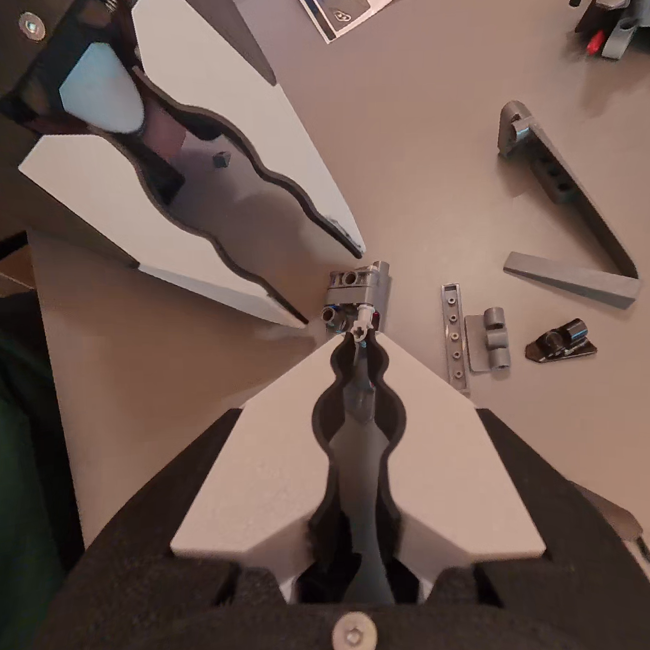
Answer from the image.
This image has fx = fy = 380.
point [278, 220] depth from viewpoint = 8 inches.
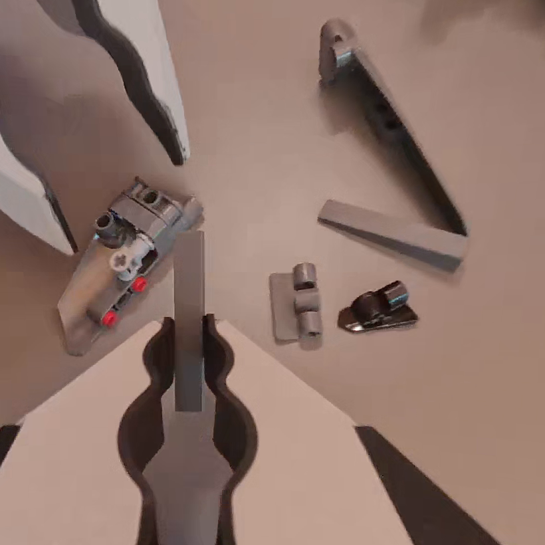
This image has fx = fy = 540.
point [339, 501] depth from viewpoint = 3 inches.
